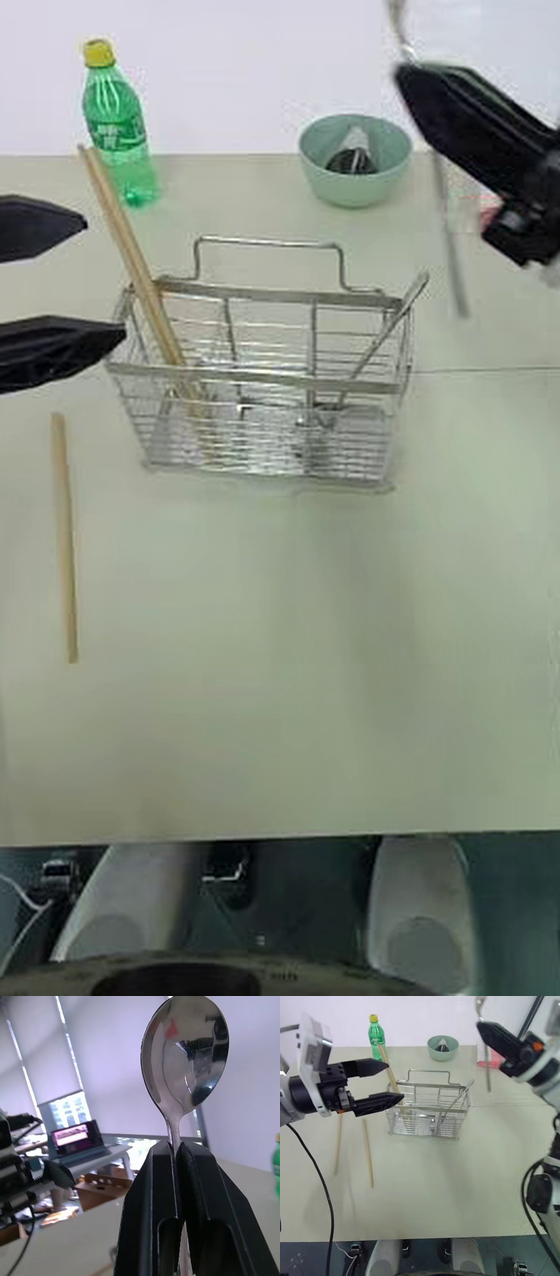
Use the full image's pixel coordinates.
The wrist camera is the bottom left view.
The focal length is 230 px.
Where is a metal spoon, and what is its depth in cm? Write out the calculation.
Location: (185, 1054)
Opposite edges: (141, 1051), (214, 1088)
Span in the image = √((214 − 141)² + (1088 − 1051)²) = 82 px
True span ≈ 3.9 cm
Distance = focal length × true span / span in the image = 230 × 3.9 / 82 = 10.9 cm
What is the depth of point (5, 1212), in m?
0.24
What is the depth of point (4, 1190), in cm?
24.3
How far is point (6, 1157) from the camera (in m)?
0.26
